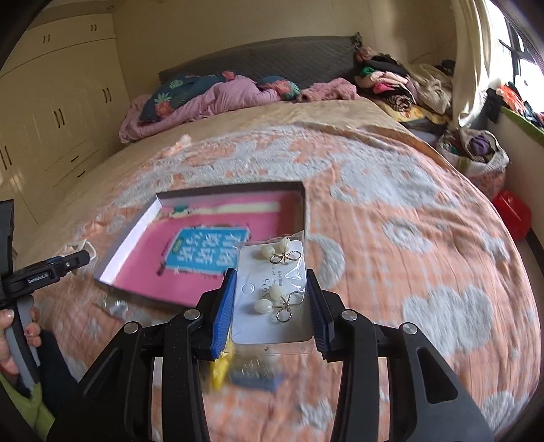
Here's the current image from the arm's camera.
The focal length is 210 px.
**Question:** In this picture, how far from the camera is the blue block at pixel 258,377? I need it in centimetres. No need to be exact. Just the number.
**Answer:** 14

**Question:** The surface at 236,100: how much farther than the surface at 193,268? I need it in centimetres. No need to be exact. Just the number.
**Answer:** 102

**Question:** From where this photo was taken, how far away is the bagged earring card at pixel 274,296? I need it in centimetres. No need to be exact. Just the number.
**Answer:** 10

